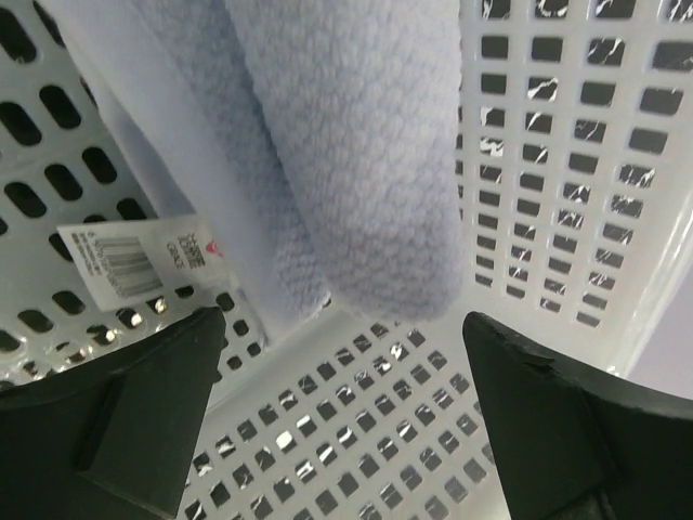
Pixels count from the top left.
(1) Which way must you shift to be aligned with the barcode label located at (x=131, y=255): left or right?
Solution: Left.
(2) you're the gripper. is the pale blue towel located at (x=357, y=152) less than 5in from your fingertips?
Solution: Yes.
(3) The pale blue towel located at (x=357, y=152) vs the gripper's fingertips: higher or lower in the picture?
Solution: Higher.
